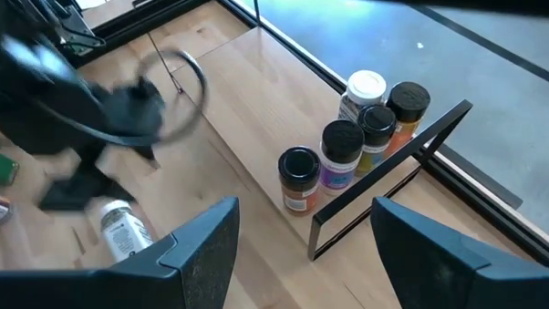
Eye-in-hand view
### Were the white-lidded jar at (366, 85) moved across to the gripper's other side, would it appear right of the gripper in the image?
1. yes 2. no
2. no

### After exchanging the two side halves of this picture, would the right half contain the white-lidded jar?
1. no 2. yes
1. no

